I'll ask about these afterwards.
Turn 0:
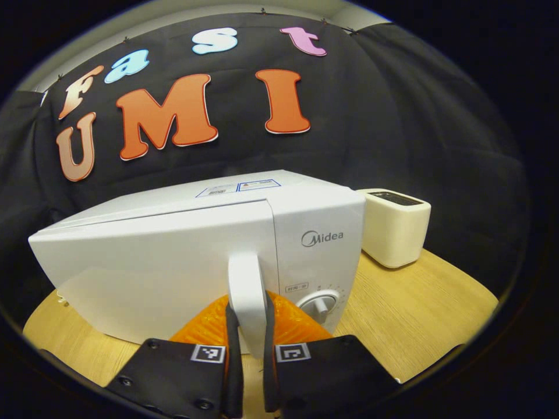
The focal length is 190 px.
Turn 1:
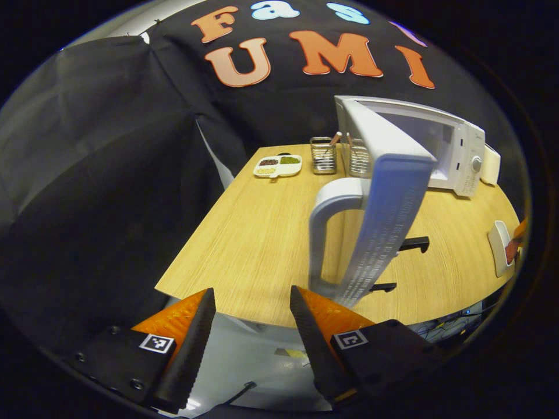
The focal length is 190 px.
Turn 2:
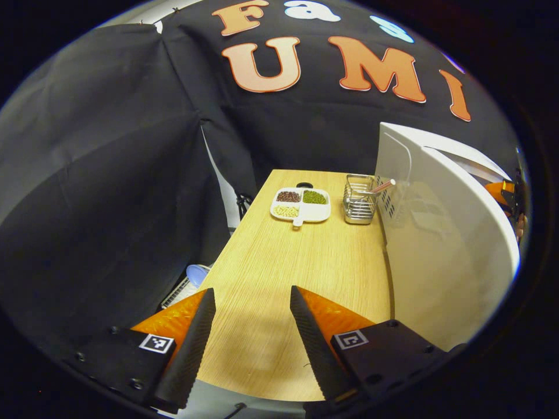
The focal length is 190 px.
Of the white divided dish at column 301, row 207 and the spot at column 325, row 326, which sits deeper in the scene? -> white divided dish at column 301, row 207
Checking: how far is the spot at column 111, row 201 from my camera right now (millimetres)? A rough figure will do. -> 363
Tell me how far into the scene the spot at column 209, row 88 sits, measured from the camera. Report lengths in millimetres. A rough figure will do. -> 622
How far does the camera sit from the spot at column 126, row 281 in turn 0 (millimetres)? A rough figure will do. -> 103
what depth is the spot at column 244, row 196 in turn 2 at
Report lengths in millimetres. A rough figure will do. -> 1042
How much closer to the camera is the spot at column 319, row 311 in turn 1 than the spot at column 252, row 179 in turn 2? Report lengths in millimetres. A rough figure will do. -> 882
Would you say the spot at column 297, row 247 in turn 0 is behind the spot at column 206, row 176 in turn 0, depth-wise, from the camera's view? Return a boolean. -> False
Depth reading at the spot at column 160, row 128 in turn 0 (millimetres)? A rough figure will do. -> 452
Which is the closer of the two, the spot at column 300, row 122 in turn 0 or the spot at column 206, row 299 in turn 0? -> spot at column 206, row 299 in turn 0
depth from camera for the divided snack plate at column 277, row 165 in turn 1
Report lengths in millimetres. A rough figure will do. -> 613
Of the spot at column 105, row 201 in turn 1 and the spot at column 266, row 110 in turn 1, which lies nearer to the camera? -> spot at column 105, row 201 in turn 1
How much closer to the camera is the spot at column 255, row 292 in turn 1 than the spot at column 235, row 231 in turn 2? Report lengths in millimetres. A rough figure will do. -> 171
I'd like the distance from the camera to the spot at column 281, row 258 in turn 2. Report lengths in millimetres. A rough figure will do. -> 360
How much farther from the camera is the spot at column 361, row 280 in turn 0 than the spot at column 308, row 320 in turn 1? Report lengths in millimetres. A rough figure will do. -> 225
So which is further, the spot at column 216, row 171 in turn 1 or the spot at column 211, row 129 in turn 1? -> spot at column 216, row 171 in turn 1
